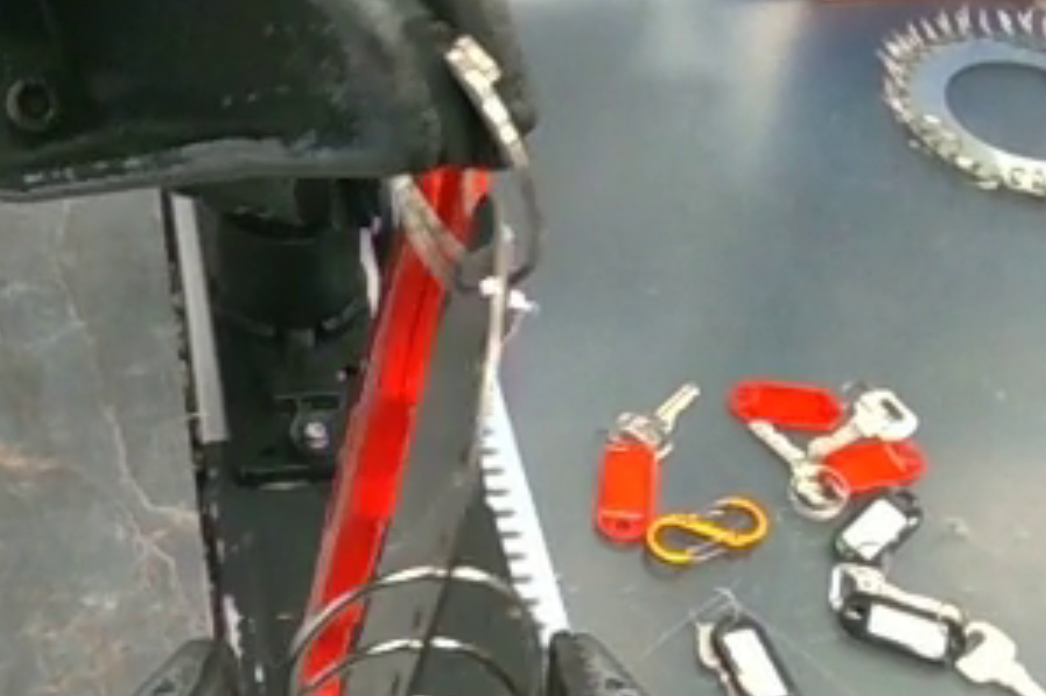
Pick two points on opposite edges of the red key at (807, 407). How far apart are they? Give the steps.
True span: about 5.0 cm
Edges: (732, 407), (848, 407)
Span in pixels = 848 - 732 = 116 px
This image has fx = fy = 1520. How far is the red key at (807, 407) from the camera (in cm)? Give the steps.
Depth = focal length * true span / span in pixels = 1520 * 5.0 / 116 = 65.5 cm
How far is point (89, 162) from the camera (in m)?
0.164
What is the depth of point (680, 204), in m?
0.738
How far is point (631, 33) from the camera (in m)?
0.827
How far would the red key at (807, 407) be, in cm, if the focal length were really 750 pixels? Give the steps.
Depth = focal length * true span / span in pixels = 750 * 5.0 / 116 = 32.3 cm
